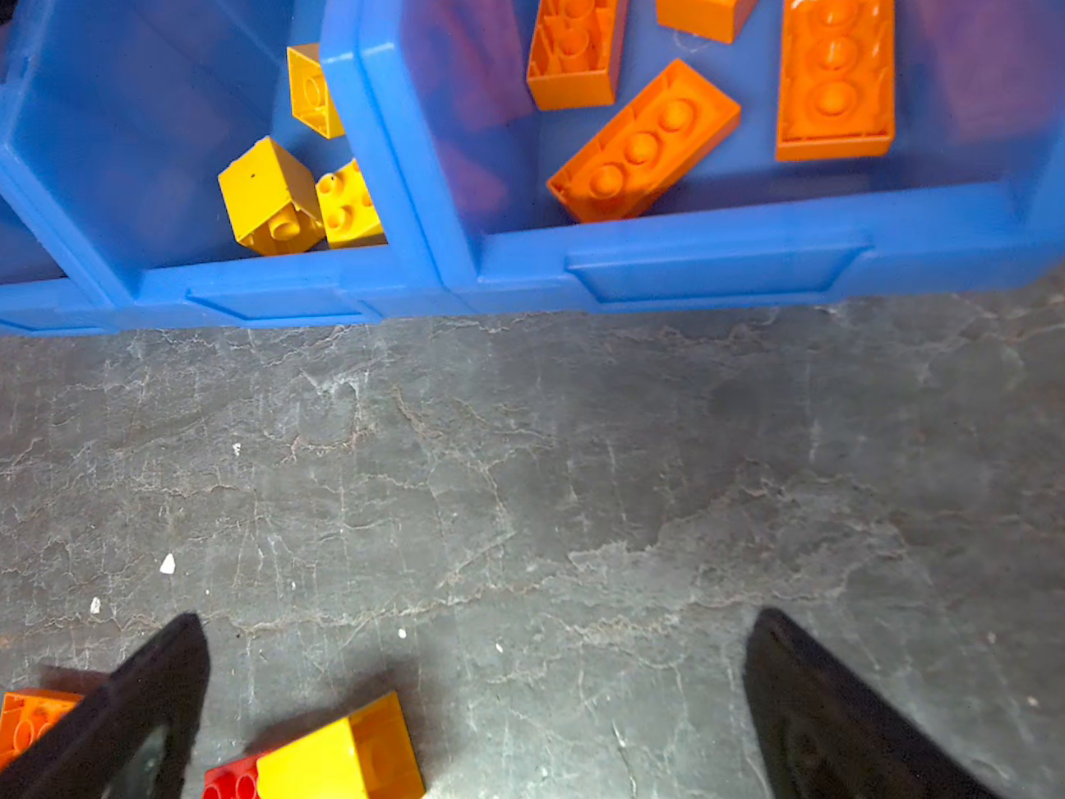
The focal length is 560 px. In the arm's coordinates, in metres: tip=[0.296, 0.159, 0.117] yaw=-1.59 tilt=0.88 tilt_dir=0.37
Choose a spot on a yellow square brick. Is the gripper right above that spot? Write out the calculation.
Yellow square brick: pixel (348, 763)
Going straight down, the gripper lands at: (596, 591)
Gap right in the picture ≈ -0.073 m
Gap up in the picture ≈ -0.045 m
Picture right, in the arm's axes = (cos(yaw), sin(yaw)) = (cos(-1.59), sin(-1.59)) = (-0.019, -1.000)
Picture up, in the arm's axes = (-sin(yaw), cos(yaw)) = (1.000, -0.019)
Move = gap right · picture right + gap up · picture up = -0.073 · (-0.019, -1.000) + (-0.045) · (1.000, -0.019) = (-0.044, 0.074) m
New position = tip + move = (0.296, 0.159) + (-0.044, 0.074) = (0.252, 0.233) m
Distance to move = √((-0.044)² + 0.074²) = 0.086 m
Lined up (within 0.02 m)? 0.086 ≥ 0.02, so no
